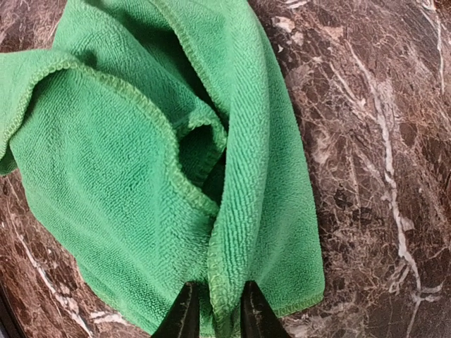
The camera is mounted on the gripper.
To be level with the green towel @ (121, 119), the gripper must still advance 0.035 meters.
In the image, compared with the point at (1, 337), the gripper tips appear higher.
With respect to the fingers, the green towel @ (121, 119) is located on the left.
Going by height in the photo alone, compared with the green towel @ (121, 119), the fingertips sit lower.
